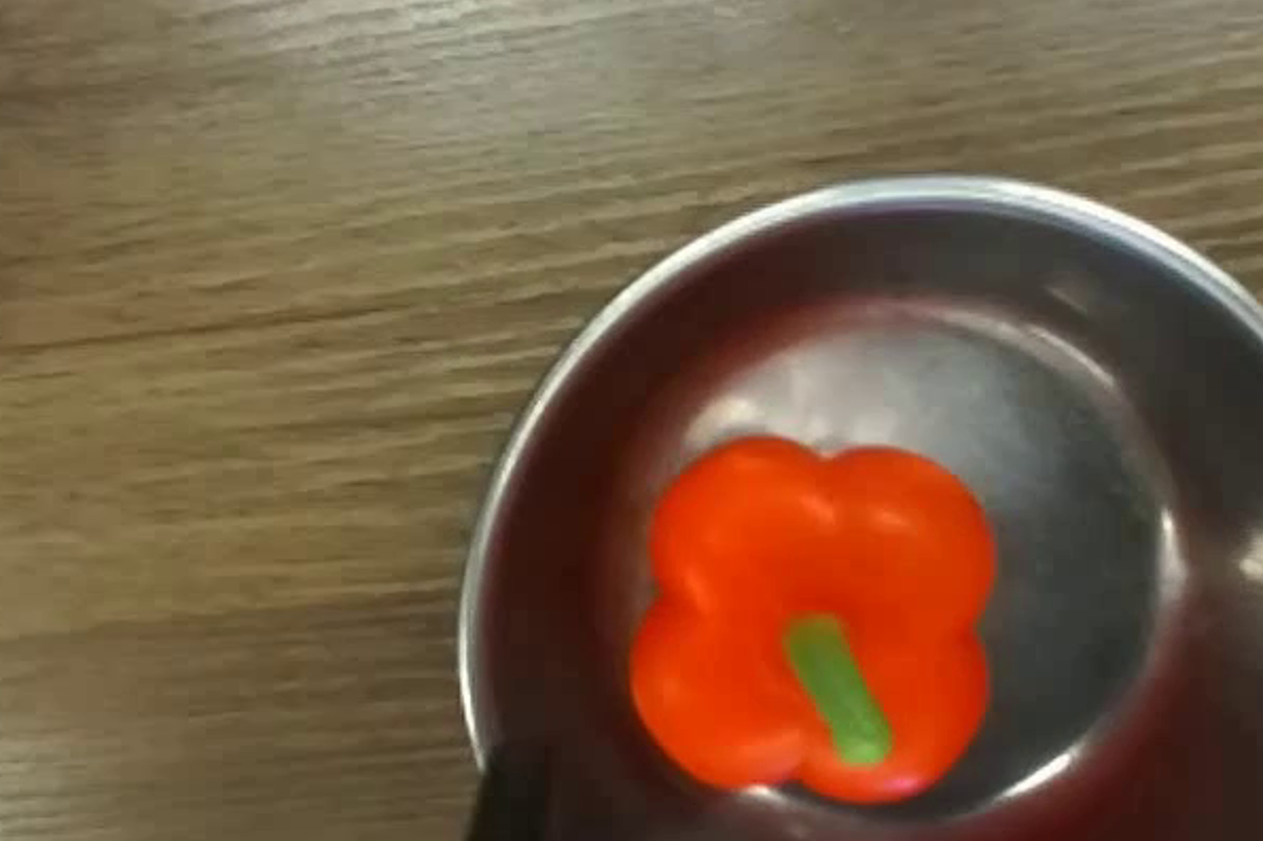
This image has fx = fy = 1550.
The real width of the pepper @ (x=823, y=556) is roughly 4.7 centimetres.
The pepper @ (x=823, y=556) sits 22.1 centimetres from the camera.
